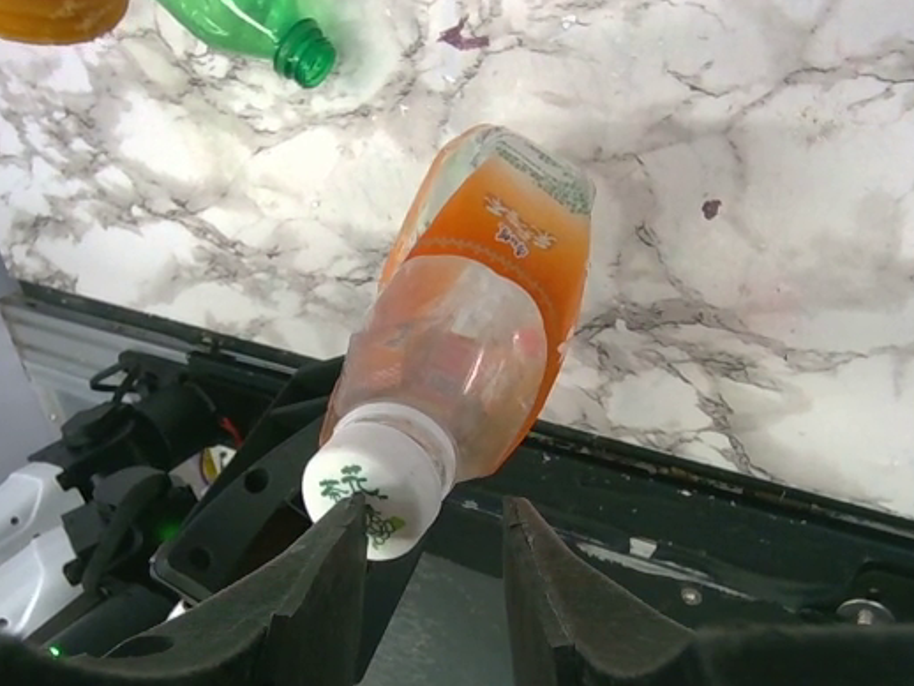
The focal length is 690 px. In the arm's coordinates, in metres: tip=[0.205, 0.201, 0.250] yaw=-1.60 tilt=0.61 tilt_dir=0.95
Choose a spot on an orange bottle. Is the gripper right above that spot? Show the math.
Orange bottle: pixel (454, 360)
Going straight down, the gripper lands at: (526, 423)
Offset right in the picture ≈ -0.016 m
Offset up in the picture ≈ 0.020 m
Picture right, in the arm's axes = (cos(yaw), sin(yaw)) = (cos(-1.60), sin(-1.60)) = (-0.029, -1.000)
Picture up, in the arm's axes = (-sin(yaw), cos(yaw)) = (1.000, -0.029)
Move = offset right × picture right + offset up × picture up = -0.016 × (-0.029, -1.000) + 0.020 × (1.000, -0.029) = (0.020, 0.015) m
Goal = tip + move = (0.205, 0.201) + (0.020, 0.015) = (0.225, 0.216) m
Distance to move = √(0.020² + 0.015²) = 0.025 m
Lined up (within 0.02 m)? 0.025 ≥ 0.02, so no
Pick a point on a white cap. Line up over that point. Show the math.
White cap: pixel (373, 457)
Going straight down, the gripper lands at: (526, 423)
Offset right in the picture ≈ -0.013 m
Offset up in the picture ≈ 0.013 m (measured parallel to the ground, though from here the point appears below the landing spot)
Picture right, in the arm's axes = (cos(yaw), sin(yaw)) = (cos(-1.60), sin(-1.60)) = (-0.029, -1.000)
Picture up, in the arm's axes = (-sin(yaw), cos(yaw)) = (1.000, -0.029)
Move = offset right × picture right + offset up × picture up = -0.013 × (-0.029, -1.000) + 0.013 × (1.000, -0.029) = (0.013, 0.013) m
Goal = tip + move = (0.205, 0.201) + (0.013, 0.013) = (0.218, 0.214) m
Distance to move = √(0.013² + 0.013²) = 0.018 m
Lined up to begin with (within 0.02 m)? 0.018 < 0.02, so yes
